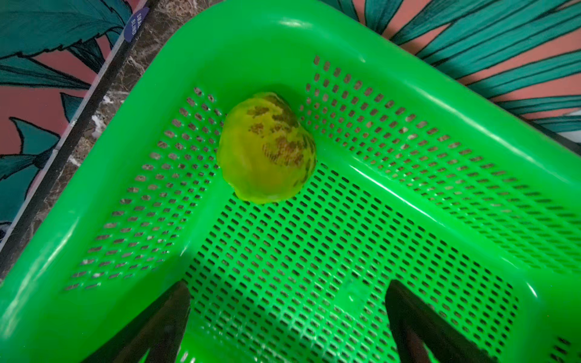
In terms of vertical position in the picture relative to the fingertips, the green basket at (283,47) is further up.
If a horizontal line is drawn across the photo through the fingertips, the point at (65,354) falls below it.
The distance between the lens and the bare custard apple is 12.8 cm.
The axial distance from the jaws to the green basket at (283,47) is 8.4 cm.
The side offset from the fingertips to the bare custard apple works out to 1.2 cm to the left.
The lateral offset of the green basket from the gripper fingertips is 0.1 cm to the left.
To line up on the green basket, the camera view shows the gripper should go up.
